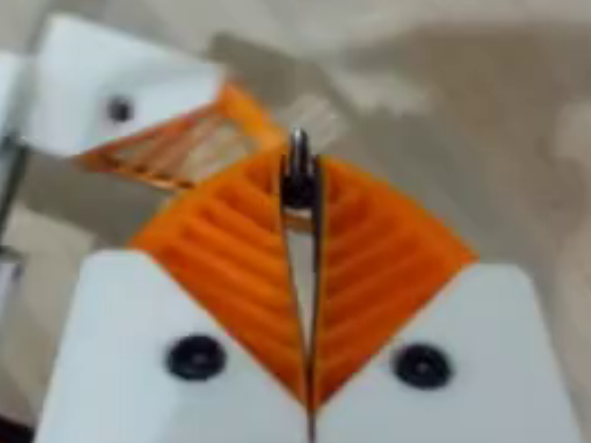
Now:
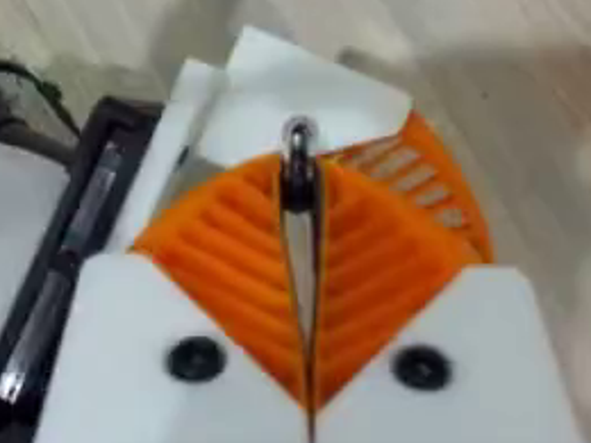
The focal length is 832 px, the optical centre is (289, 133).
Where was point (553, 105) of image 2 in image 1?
[418, 71]
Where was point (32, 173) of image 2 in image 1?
out of view
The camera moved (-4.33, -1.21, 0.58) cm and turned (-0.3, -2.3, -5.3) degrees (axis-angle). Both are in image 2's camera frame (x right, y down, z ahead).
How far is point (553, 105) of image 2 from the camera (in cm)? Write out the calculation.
Match in image 1: (418, 71)
Lens distortion: small
Corrected for the turn = (418, 71) rotated by (0.3, 2.3, 5.3) degrees = (458, 80)
Parallax in x = 458 - 553 = -95 px
Pixels from centre = 458 - 289 = 169 px
Depth = (focal length * move right - pixels from centre * move ahead) / parallax = (832 * (-4.33) - 169 * 0.58) / (-95) = (-3602.56 - 98.02) / (-95) = -3700.58 / (-95) = 39.0 cm
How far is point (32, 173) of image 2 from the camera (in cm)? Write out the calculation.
Match in image 1: out of view, so can't triangulate
Depth by eye ~ 21.5 cm
